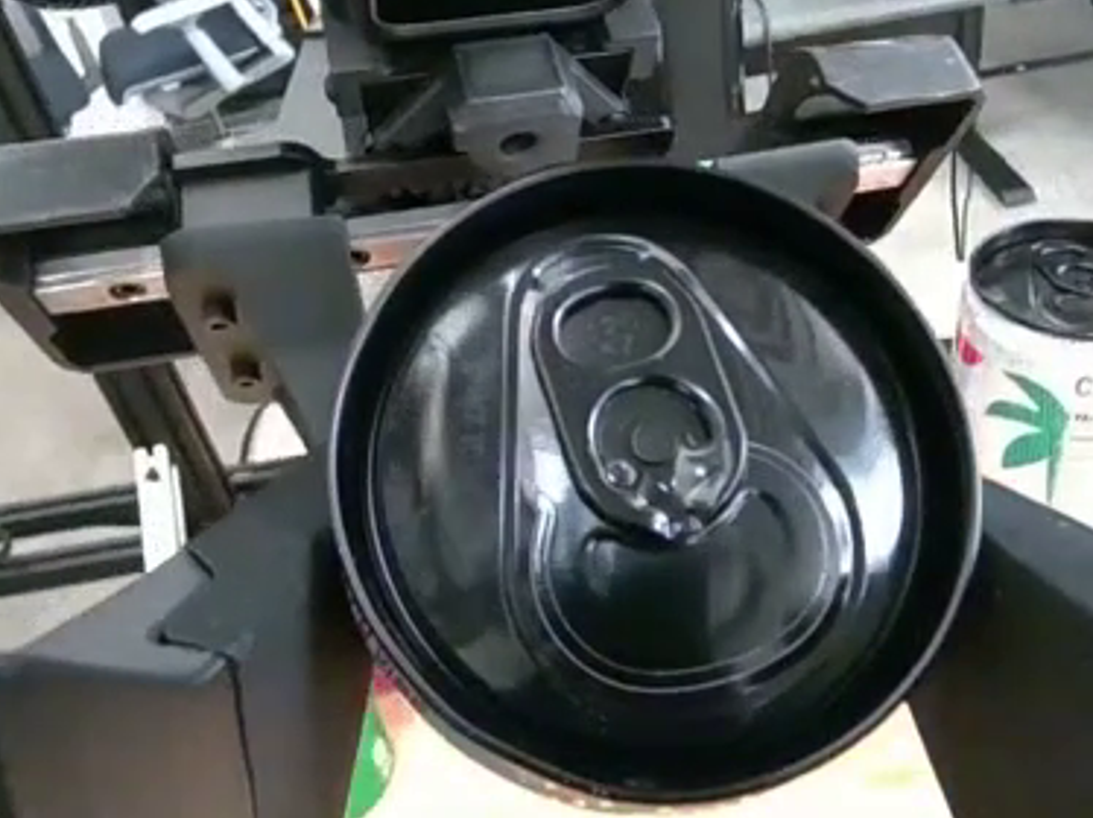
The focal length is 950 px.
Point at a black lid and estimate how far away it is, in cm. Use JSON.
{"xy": [659, 483], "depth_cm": 7.9}
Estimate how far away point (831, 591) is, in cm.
7.8
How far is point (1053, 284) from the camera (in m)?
0.243
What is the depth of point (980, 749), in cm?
7.7
